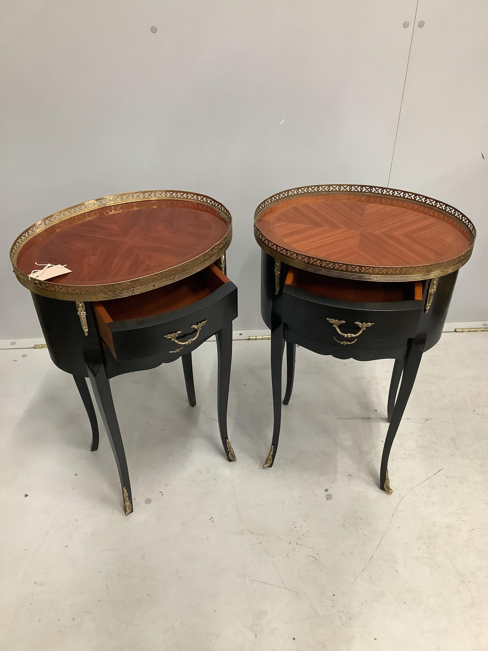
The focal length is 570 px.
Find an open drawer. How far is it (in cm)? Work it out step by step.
Location: (167, 316)
Edges: (102, 337), (236, 294)
Size in pixels = sqrt((236 - 102)^2 + (337 - 294)^2) = 141 px
Actual size: about 29.1 cm
Distance from the camera = focal length * actual size / size in pixels = 570 * 29.1 / 141 = 117.6 cm
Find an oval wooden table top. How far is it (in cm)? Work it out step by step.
Location: (364, 232)
Edges: (254, 222), (473, 241)
Size in pixels = sqrt((473 - 254)^2 + (241 - 222)^2) = 220 px
Actual size: about 51.1 cm
Distance from the camera = focal length * actual size / size in pixels = 570 * 51.1 / 220 = 132.4 cm
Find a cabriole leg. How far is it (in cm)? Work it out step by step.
Location: (111, 426)
Edges: (94, 363), (131, 512)
Size in pixels = sqrt((131 - 94)^2 + (512 - 363)^2) = 154 px
Actual size: about 33.7 cm
Distance from the camera = focal length * actual size / size in pixels = 570 * 33.7 / 154 = 124.7 cm
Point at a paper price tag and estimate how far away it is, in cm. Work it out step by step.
Location: (49, 271)
Edges: (28, 275), (69, 269)
Size in pixels = sqrt((69 - 28)^2 + (275 - 269)^2) = 41 px
Actual size: about 8.5 cm
Distance from the camera = focal length * actual size / size in pixels = 570 * 8.5 / 41 = 118.2 cm
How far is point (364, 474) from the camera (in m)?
1.498
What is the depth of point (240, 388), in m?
1.793
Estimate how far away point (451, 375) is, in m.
1.824
